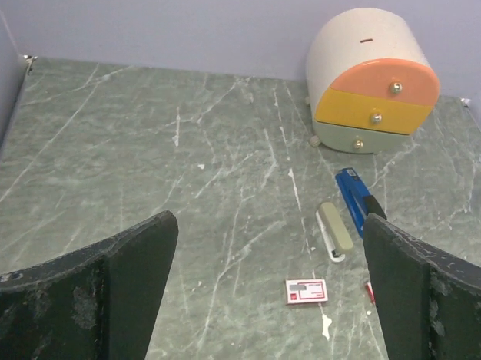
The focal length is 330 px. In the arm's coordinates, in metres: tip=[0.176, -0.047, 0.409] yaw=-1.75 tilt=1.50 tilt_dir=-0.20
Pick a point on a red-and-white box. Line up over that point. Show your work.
Red-and-white box: pixel (304, 290)
Going straight down, the gripper lands at: (200, 347)
Error right in the image ≈ 0.152 m
Error up in the image ≈ 0.090 m
Image right, in the arm's axes = (cos(yaw), sin(yaw)) = (cos(-1.75), sin(-1.75)) = (-0.178, -0.984)
Image up, in the arm's axes = (-sin(yaw), cos(yaw)) = (0.984, -0.178)
Move = error right × image right + error up × image up = 0.152 × (-0.178, -0.984) + 0.090 × (0.984, -0.178) = (0.062, -0.166) m
Goal = tip + move = (0.176, -0.047) + (0.062, -0.166) = (0.238, -0.213) m
Length of the move = √(0.062² + (-0.166)²) = 0.177 m
Already lined up (within 0.02 m)? 0.177 ≥ 0.02, so no
